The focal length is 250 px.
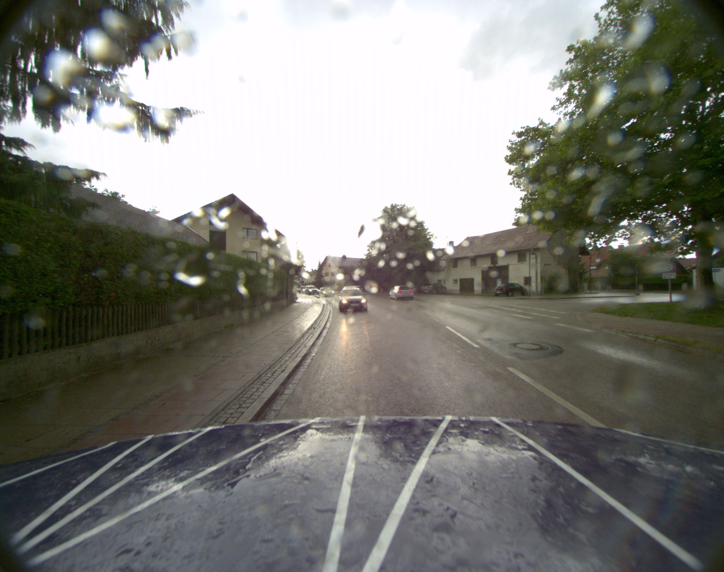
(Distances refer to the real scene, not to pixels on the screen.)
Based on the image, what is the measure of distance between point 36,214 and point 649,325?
1629 centimetres

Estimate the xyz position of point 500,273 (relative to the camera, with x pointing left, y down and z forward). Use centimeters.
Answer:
(-1705, -190, 3163)

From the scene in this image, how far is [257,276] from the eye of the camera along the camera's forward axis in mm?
11821

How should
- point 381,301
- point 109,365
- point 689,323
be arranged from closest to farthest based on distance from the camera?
1. point 109,365
2. point 689,323
3. point 381,301

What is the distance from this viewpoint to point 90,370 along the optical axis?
13.8 feet

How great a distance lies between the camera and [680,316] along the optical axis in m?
9.79

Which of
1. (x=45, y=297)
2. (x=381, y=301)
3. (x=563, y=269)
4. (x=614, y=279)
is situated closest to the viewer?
(x=45, y=297)

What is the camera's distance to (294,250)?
2097 centimetres

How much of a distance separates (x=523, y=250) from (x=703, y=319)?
20919mm

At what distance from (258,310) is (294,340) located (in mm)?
5453

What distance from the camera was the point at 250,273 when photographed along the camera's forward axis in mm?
10819

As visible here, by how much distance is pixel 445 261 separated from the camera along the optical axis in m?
40.8

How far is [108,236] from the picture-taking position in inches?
186

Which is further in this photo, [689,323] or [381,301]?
[381,301]

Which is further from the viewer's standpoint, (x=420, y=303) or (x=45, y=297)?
(x=420, y=303)

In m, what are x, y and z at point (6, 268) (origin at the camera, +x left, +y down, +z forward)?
(4.45, -0.25, 3.17)

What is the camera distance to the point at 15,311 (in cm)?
328

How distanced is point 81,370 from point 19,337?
966 millimetres

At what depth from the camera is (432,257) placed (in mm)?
45509

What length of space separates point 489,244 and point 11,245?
126 ft

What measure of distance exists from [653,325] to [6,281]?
15.0m

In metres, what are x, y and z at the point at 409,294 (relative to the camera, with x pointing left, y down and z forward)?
(-4.29, 0.55, 23.74)

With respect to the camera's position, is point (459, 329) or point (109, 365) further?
point (459, 329)
